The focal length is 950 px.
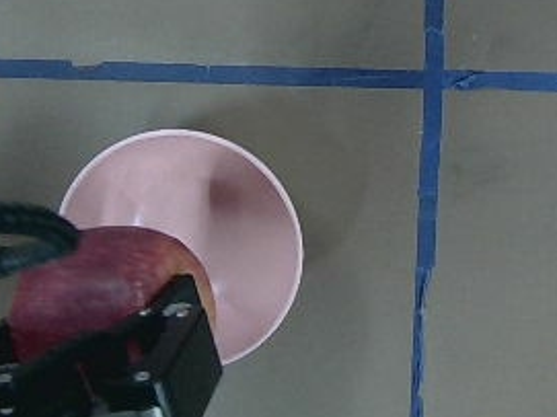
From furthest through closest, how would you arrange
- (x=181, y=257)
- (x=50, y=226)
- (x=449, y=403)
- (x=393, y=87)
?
(x=449, y=403) → (x=393, y=87) → (x=181, y=257) → (x=50, y=226)

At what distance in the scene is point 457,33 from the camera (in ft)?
1.580

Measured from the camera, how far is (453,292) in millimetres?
512

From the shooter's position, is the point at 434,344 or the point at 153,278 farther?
the point at 434,344

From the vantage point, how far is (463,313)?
0.514 meters

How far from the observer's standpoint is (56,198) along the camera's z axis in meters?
0.530

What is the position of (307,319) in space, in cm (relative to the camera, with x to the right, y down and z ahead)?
(1.6, 6.0, 52.8)

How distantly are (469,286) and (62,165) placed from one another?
22.6 cm

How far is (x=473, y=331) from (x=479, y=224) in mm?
60

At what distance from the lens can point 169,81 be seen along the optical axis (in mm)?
508

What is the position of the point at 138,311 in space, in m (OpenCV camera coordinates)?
(-0.048, 0.035, 0.344)

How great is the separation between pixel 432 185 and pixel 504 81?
67mm

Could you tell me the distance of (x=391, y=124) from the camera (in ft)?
1.631

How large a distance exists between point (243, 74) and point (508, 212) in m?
0.158

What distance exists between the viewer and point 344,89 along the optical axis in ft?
1.629

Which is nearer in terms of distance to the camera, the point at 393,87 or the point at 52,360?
the point at 52,360

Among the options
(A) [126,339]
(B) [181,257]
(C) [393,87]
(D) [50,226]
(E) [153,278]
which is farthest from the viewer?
(C) [393,87]

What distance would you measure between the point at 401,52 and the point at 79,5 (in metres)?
0.168

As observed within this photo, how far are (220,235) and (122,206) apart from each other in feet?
0.175

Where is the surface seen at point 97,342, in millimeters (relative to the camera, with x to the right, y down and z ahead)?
(-57, 42, 320)

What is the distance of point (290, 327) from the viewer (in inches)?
20.86

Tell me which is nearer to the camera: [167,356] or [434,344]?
[167,356]

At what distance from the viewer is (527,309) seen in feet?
1.668
